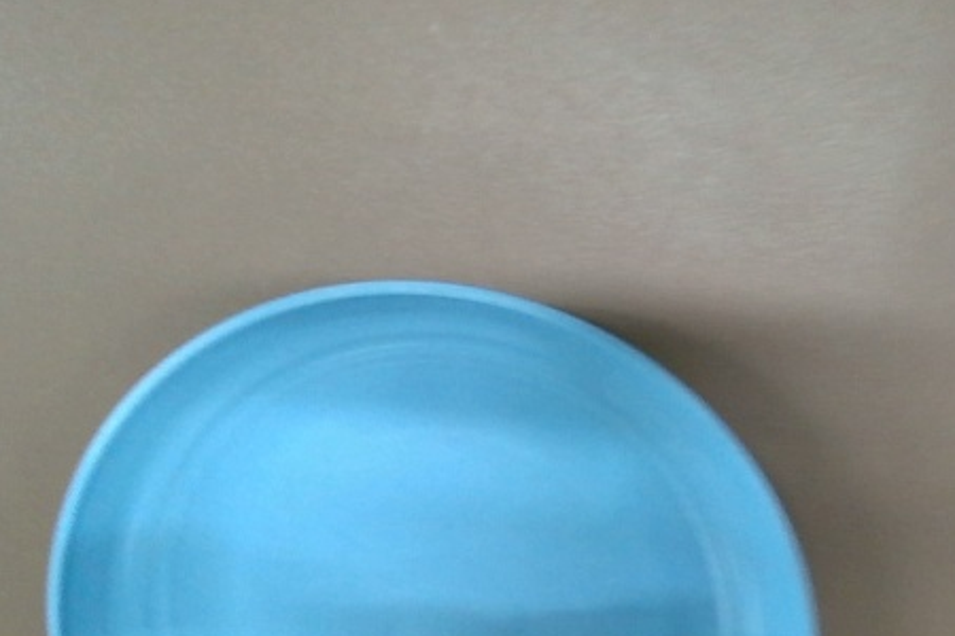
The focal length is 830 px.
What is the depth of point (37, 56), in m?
0.204
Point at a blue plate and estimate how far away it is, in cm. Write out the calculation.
Pixel: (378, 501)
Opposite edges: (52, 567), (797, 549)
Size in the image = sqrt((797 - 52)^2 + (567 - 549)^2) = 745 px
Actual size ≈ 18.8 cm
Depth = focal length * actual size / size in the image = 830 * 18.8 / 745 = 20.9 cm
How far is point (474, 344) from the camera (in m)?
0.204
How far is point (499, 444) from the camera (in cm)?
21.5
